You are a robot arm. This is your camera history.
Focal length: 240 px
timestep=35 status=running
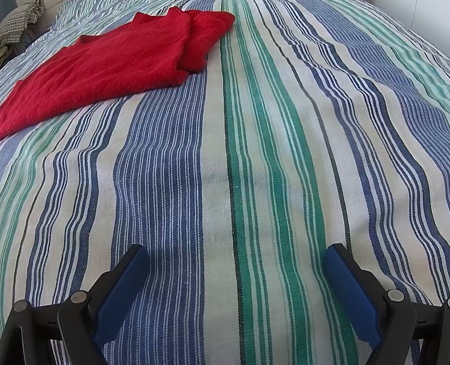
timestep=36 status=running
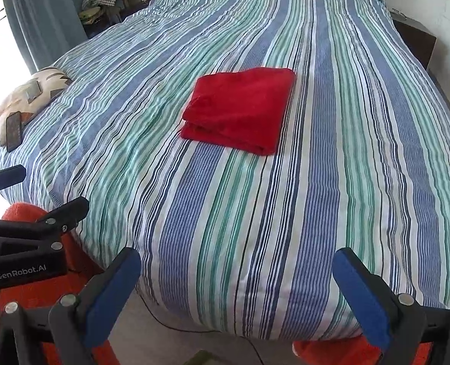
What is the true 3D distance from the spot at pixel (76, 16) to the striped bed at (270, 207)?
2286 millimeters.

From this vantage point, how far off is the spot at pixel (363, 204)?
319 millimeters.

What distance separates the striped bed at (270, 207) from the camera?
339 millimeters.

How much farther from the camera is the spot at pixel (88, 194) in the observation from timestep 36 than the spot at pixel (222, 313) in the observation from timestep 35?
320 millimeters.

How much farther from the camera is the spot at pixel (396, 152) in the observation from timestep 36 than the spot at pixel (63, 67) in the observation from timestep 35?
118 millimeters.

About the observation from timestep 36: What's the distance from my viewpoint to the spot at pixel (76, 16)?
1353 millimeters.

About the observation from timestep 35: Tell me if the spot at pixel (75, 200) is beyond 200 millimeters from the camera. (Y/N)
N.

